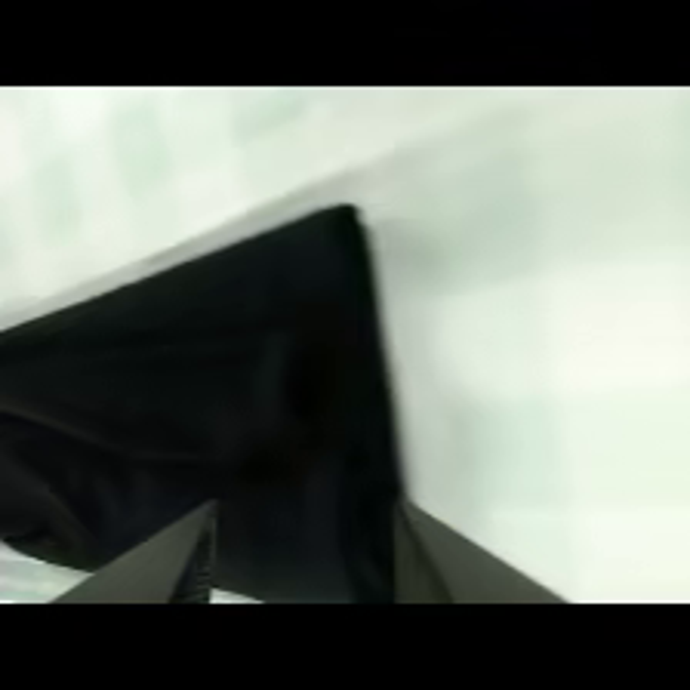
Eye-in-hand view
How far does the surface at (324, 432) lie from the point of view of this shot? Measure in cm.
Maybe 29.6 centimeters.
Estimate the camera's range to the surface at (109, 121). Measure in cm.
The camera is 33.8 centimeters from the surface at (109, 121).
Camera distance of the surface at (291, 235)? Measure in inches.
That's 11.1 inches.
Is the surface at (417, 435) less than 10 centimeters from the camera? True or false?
False.
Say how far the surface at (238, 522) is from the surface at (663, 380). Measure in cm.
It's about 20.2 centimeters.
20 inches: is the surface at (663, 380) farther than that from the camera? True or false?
False.
